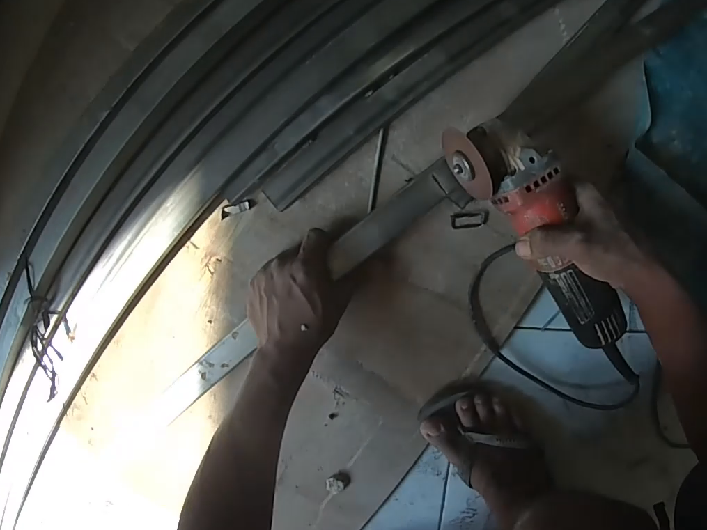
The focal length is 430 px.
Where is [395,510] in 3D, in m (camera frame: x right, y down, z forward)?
(0.038, 0.342, 0.529)

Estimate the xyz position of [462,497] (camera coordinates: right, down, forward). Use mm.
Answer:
(131, 327, 522)

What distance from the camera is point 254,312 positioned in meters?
0.420

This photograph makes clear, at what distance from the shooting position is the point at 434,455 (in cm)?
50.9

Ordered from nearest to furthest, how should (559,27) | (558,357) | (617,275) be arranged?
(617,275) < (559,27) < (558,357)

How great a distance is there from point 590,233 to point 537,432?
28.8cm

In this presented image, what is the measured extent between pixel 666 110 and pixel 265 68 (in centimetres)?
45.9

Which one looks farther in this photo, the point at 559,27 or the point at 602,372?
the point at 602,372

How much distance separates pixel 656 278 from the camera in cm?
29.5

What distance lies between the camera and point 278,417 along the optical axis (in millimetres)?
380

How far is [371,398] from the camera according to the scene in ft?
1.592

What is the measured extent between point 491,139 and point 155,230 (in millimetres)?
357

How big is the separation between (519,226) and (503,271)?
10.3 centimetres

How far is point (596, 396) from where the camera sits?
0.474m

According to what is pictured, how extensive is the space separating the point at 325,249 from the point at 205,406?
0.267 metres

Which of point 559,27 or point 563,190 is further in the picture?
point 559,27

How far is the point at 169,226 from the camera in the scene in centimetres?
43.3

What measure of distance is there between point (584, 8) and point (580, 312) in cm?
35.8

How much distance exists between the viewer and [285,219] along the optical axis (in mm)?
452

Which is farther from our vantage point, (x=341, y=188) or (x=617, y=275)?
(x=341, y=188)

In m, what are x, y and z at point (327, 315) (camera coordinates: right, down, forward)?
(-0.026, 0.049, 0.417)

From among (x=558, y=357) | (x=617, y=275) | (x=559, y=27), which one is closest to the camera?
(x=617, y=275)

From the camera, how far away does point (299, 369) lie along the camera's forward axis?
0.398 meters
